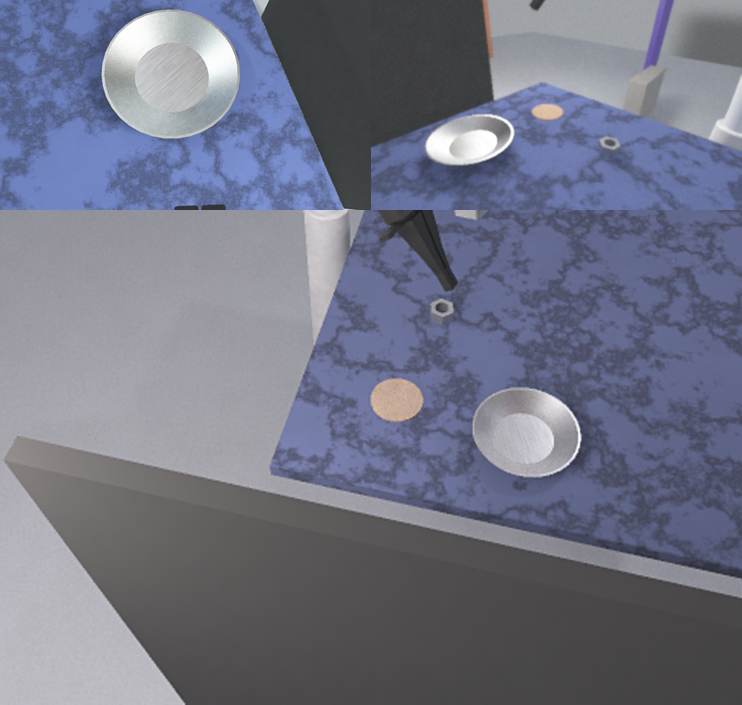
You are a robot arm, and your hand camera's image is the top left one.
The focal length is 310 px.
Under 200 mm from the camera, the plate seen at 171,73? Return a boolean.
False
Range to the surface at 169,162? I need it in millimeters. Digits only.
378
I want to know how far the plate seen at 171,73 is from the surface at 76,115. I need it in millimeters. Digits only.
128
Quick one: depth of the surface at 77,144? I need it in millimeters. Digits only.
382
